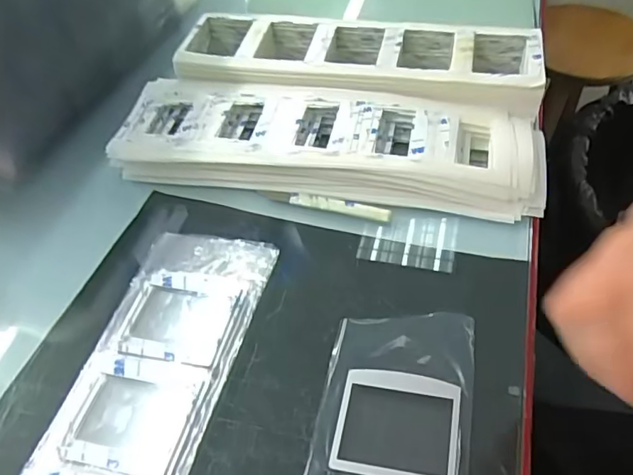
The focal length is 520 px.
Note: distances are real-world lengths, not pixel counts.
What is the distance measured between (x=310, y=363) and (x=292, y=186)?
14.6 cm

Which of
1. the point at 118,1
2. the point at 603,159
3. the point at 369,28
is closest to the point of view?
the point at 369,28

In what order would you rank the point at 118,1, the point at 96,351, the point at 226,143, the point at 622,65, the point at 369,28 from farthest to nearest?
the point at 622,65
the point at 118,1
the point at 369,28
the point at 226,143
the point at 96,351

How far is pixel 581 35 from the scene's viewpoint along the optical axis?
124.1cm

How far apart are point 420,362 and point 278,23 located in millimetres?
347

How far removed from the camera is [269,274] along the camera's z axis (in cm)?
35.7

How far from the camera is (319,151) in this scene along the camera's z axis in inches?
15.49

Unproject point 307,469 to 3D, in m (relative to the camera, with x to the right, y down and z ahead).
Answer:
(-0.004, 0.124, 0.271)

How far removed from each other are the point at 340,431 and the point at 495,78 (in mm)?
300

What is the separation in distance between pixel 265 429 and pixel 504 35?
385mm

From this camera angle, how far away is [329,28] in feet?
1.584

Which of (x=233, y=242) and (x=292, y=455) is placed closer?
(x=292, y=455)

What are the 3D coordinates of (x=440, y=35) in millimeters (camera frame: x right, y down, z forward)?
(112, -180, 467)

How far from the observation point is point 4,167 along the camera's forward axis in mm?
433

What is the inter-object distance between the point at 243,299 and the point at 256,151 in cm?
12.0

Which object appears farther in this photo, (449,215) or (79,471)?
(449,215)

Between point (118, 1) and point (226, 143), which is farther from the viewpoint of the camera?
point (118, 1)

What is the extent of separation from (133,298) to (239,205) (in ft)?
0.346

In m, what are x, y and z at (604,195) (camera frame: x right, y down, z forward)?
(0.475, -0.068, 0.823)

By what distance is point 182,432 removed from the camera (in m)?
0.288

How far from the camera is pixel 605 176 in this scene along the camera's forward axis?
2.655ft

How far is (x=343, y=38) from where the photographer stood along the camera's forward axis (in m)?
0.492

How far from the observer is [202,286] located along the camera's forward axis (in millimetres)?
353
